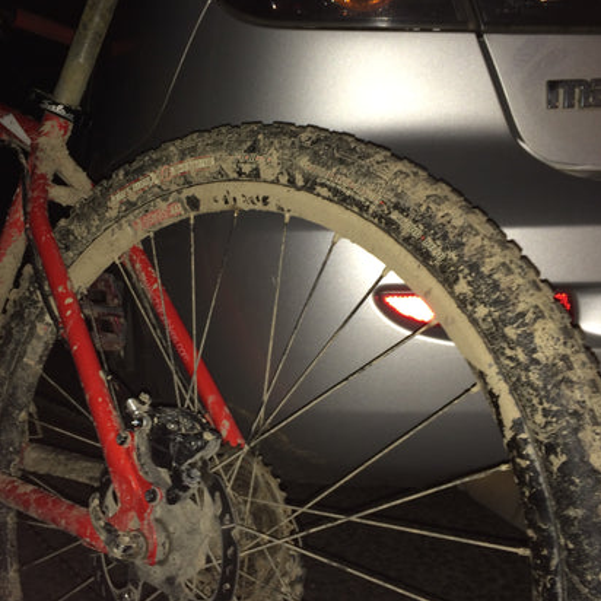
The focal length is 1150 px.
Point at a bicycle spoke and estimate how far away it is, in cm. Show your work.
Location: (398, 527)
Edge pixels: (256, 501), (527, 547)
Apparent size = √((527 − 256)² + (547 − 501)²) = 275 px
Actual size ≈ 25.0 cm
Distance from the camera = focal length × actual size ÷ apparent size = 1150 × 25.0 ÷ 275 = 104.5 cm
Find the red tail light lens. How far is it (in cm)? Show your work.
Location: (423, 311)
Edge pixels: (378, 309), (575, 308)
Apparent size = √((575 − 378)² + (309 − 308)²) = 197 px
Actual size ≈ 18.8 cm
Distance from the camera = focal length × actual size ÷ apparent size = 1150 × 18.8 ÷ 197 = 109.7 cm
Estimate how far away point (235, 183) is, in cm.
101.5
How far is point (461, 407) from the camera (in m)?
1.125
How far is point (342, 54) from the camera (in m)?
1.080
